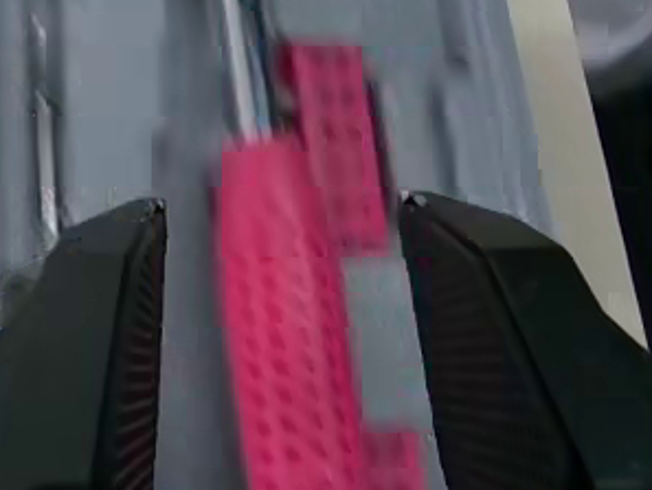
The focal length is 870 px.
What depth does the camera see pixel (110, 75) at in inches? Roughly 6.0 in
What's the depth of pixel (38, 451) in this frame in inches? Roughly 2.4 in
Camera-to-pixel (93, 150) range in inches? Roughly 5.8 in
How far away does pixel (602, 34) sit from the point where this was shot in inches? Roughly 13.2 in
